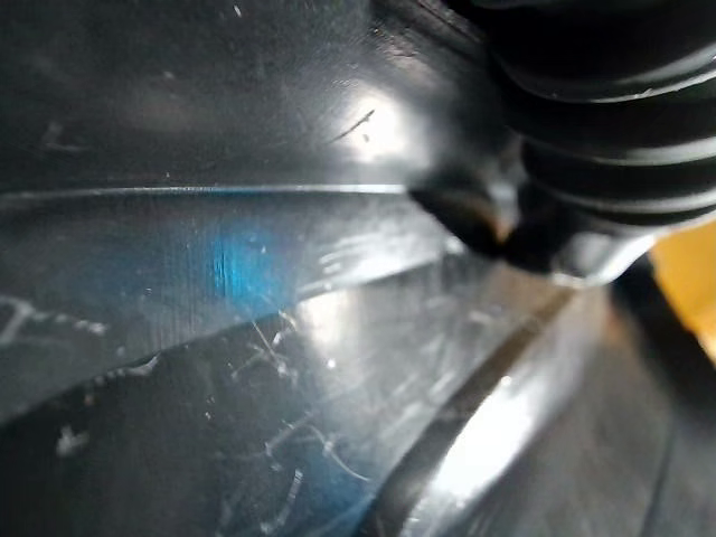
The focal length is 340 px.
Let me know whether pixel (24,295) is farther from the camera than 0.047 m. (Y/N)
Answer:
Y.
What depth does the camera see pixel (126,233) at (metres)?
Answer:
Maybe 0.085 m.
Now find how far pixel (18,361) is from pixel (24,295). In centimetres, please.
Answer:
Roughly 1.3 cm in a straight line.
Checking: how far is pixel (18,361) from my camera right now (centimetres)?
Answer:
Estimated at 6.7 cm.
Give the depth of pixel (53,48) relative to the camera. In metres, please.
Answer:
Roughly 0.061 m from the viewpoint.
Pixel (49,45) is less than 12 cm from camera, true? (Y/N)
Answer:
Y.
